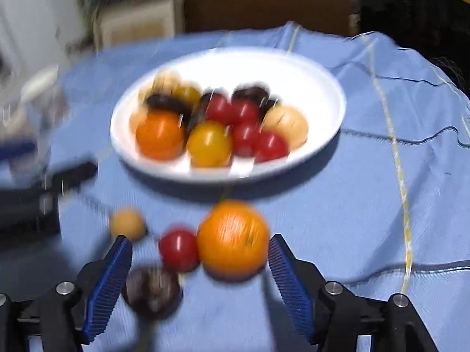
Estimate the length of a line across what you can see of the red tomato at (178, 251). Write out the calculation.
True size ≈ 3.1 cm
Edges: (175, 227), (181, 272)
Size in the image = √((181 - 175)² + (272 - 227)²) = 45 px
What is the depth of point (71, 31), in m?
1.218
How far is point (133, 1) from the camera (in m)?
1.113
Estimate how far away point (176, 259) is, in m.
0.152
